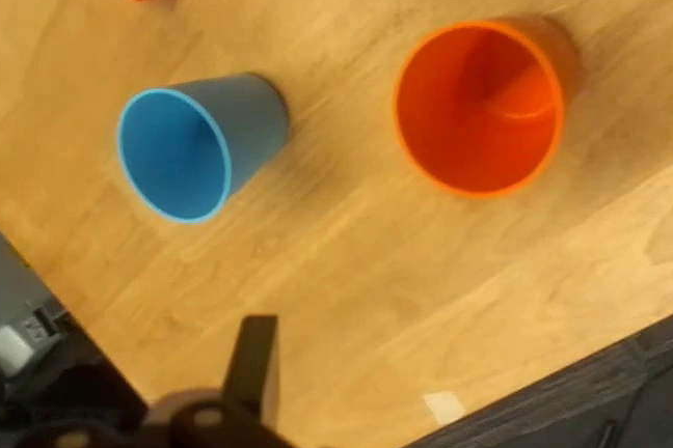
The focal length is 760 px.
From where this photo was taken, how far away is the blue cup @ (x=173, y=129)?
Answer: Roughly 45.5cm.
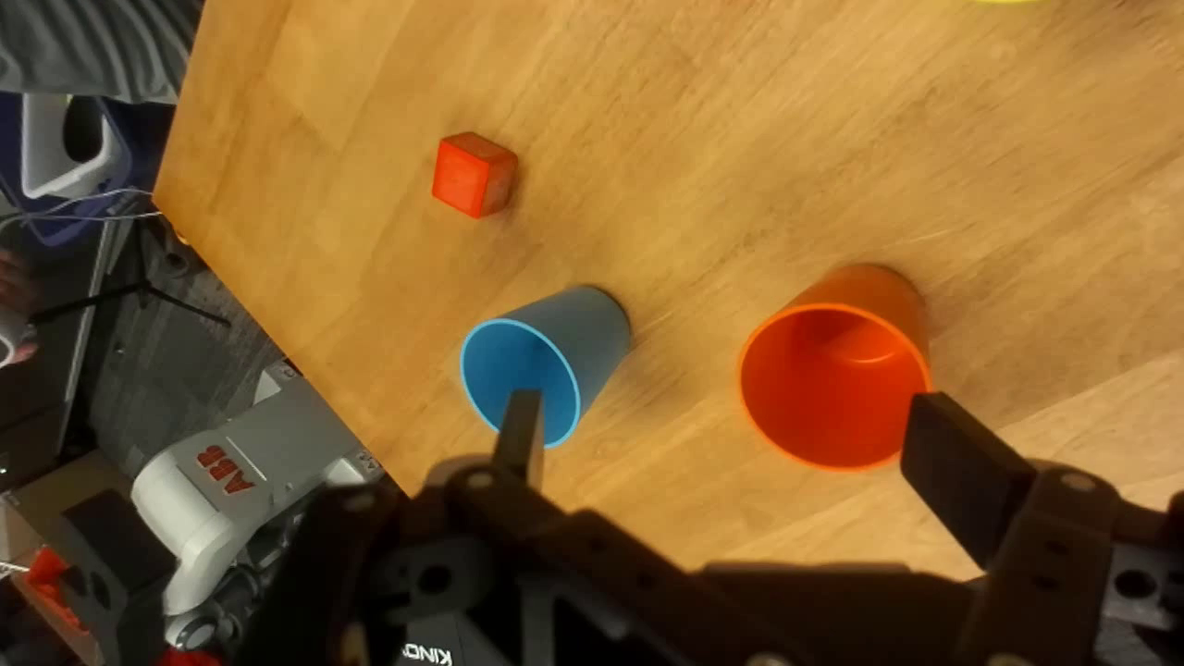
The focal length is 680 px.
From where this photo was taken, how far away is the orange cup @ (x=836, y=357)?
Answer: Roughly 35.1cm.
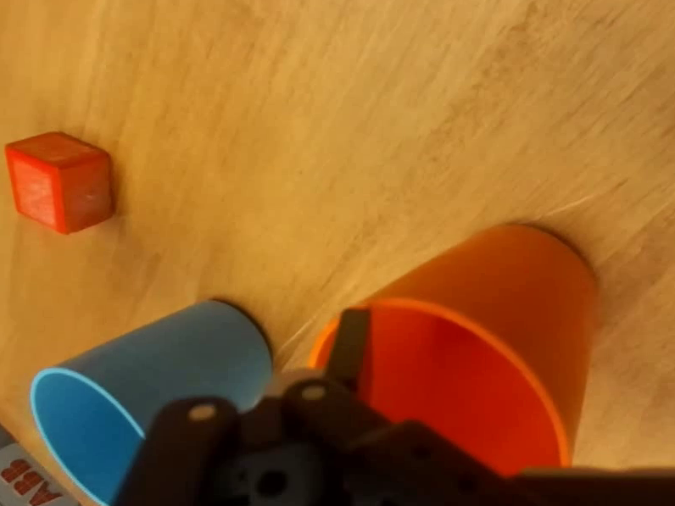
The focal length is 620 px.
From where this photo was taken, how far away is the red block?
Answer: Roughly 28.5cm.
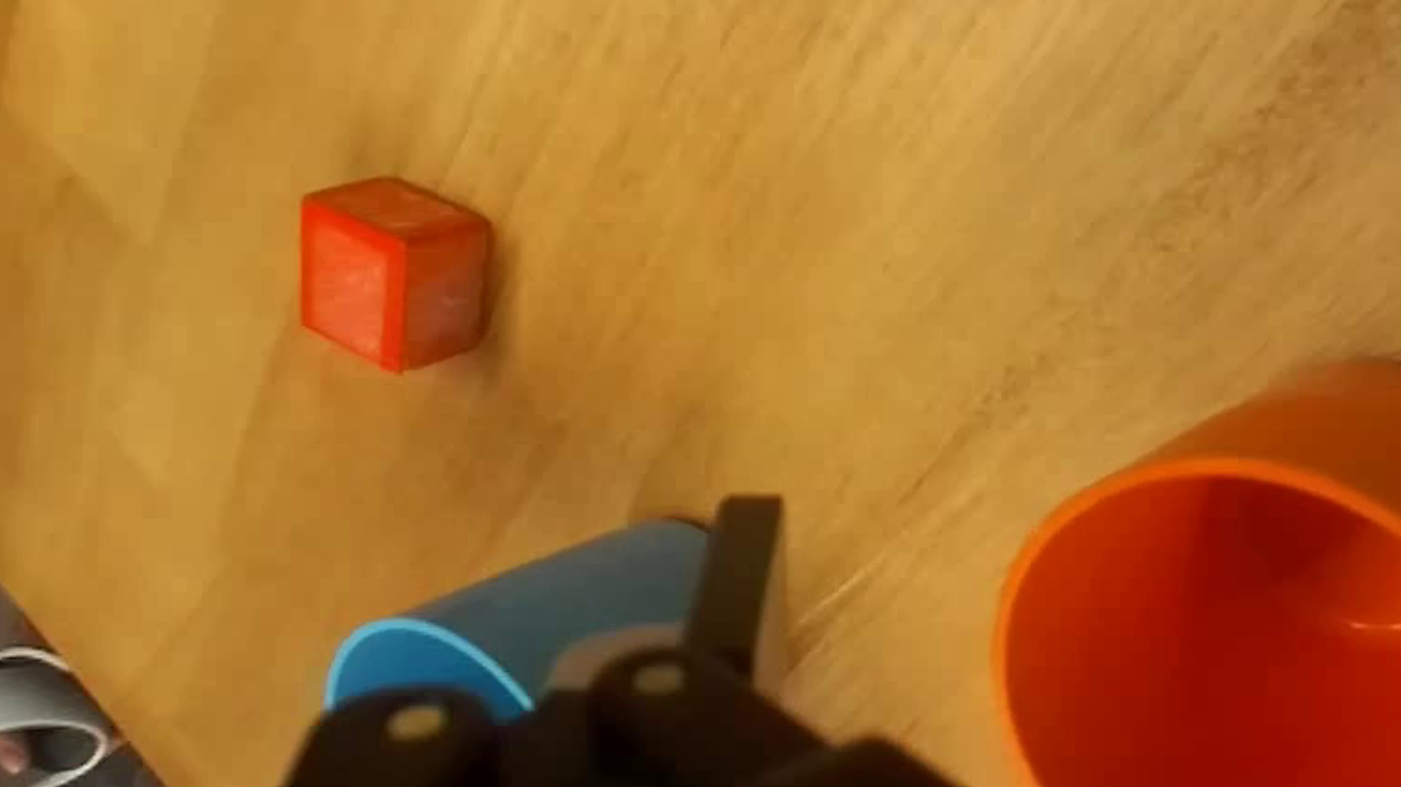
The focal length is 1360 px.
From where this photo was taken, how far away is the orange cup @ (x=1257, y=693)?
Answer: Roughly 24.5cm.
